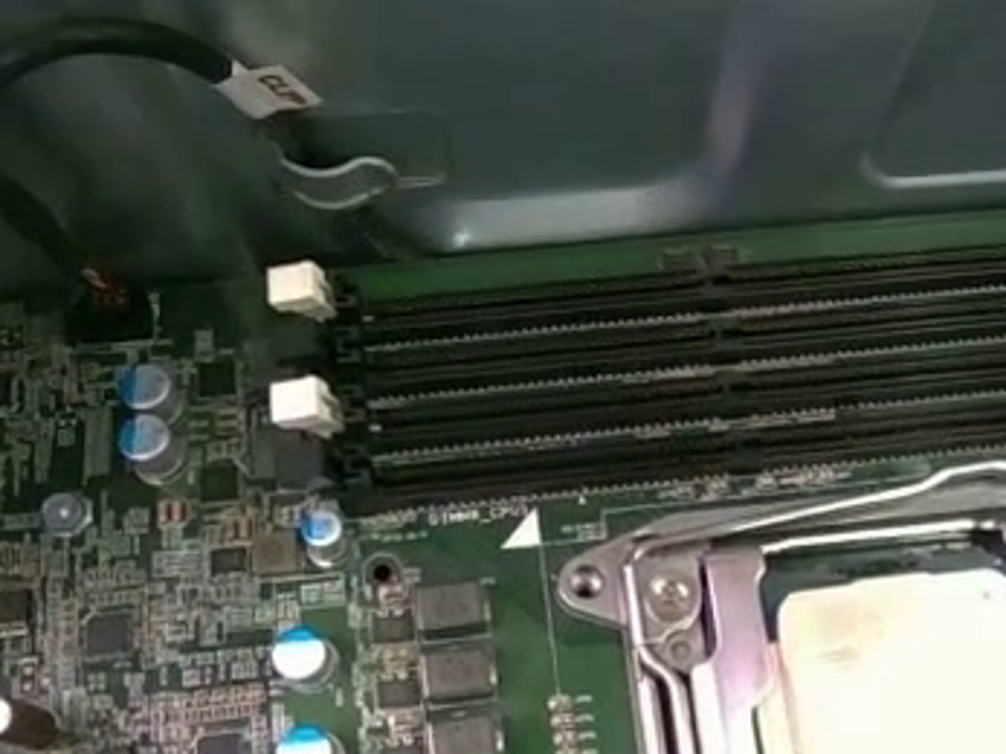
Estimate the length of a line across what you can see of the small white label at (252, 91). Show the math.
Physical size ≈ 1.5 cm
Edges: (215, 89), (320, 96)
Apparent size = √((320 − 215)² + (96 − 89)²) = 105 px
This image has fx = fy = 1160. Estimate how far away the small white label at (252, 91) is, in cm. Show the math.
Depth = focal length × physical size ÷ apparent size = 1160 × 1.5 ÷ 105 = 16.6 cm
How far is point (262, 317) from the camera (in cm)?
19.8
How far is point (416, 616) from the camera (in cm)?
17.7
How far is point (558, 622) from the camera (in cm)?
18.3
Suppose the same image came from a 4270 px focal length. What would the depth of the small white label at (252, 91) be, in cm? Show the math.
Depth = focal length × physical size ÷ apparent size = 4270 × 1.5 ÷ 105 = 61.0 cm
